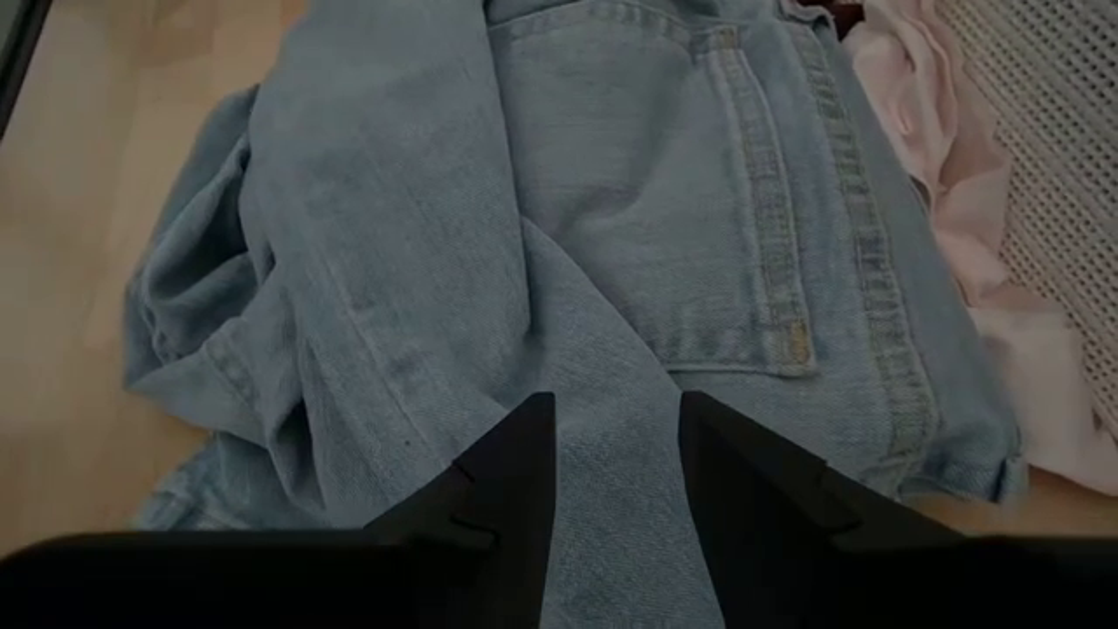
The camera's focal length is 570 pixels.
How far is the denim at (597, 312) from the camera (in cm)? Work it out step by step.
Physical span ≈ 29.1 cm
Edge pixels: (126, 312), (963, 312)
Span in pixels = 963 - 126 = 837 px
Distance = focal length × physical span / span in pixels = 570 × 29.1 / 837 = 19.8 cm
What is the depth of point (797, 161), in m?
0.176
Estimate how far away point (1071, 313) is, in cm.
19.0
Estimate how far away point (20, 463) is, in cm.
22.6
